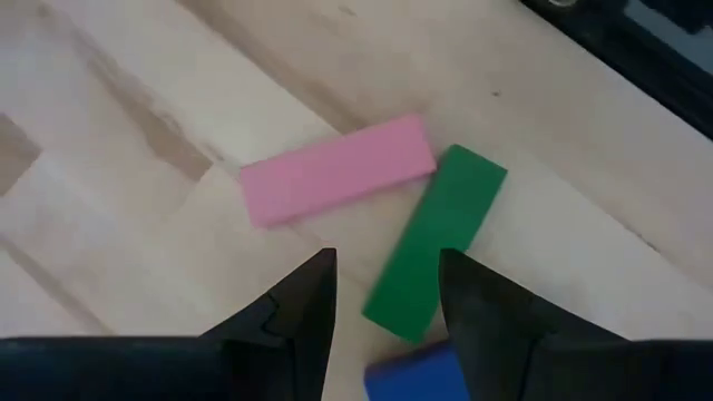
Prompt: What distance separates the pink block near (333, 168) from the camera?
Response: 14.0 centimeters

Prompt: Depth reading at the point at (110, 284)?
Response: 15.2 centimeters

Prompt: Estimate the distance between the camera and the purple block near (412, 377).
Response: 13.3 centimeters

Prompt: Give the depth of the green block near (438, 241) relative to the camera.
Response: 13.7 centimeters

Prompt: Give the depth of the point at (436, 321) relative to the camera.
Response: 14.7 centimeters

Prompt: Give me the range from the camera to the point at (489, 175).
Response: 13.6 centimeters

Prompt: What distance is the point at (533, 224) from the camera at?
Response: 14.9 centimeters

